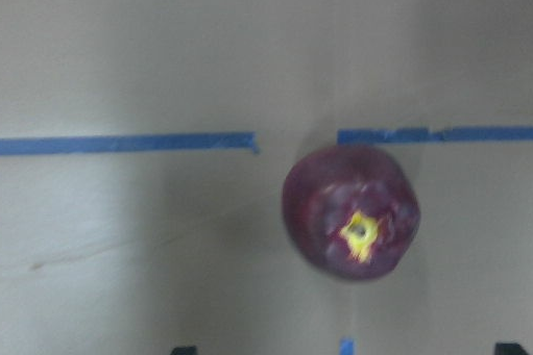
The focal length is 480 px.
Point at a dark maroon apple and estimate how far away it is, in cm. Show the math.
Location: (349, 206)
Edges: (316, 151), (386, 273)
Span in pixels = √((386 - 316)² + (273 - 151)²) = 141 px
Physical span ≈ 8.4 cm
Depth = focal length · physical span / span in pixels = 480 · 8.4 / 141 = 28.6 cm
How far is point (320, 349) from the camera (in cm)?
34.6
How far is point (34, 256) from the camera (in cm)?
31.3
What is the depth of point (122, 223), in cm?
31.5
